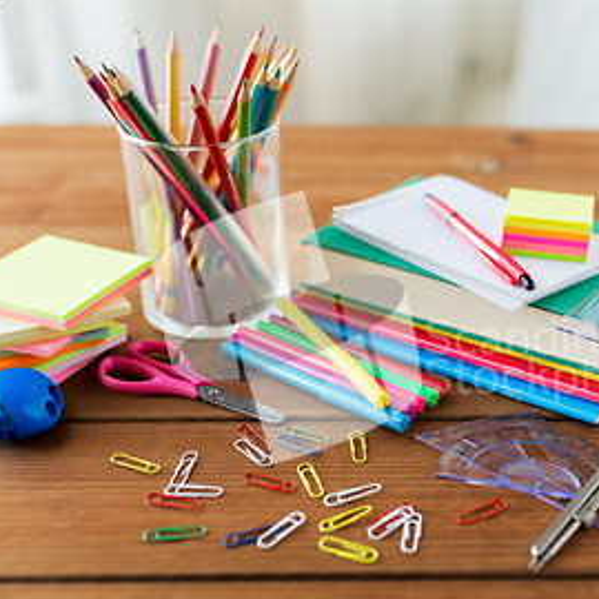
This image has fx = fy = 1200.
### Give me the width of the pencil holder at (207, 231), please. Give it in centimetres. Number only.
7.1

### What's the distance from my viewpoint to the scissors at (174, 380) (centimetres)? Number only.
55.6

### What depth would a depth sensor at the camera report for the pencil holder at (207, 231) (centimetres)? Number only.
55.9

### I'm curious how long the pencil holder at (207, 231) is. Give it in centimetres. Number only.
11.1

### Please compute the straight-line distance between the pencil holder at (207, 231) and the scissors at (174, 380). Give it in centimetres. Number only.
7.1

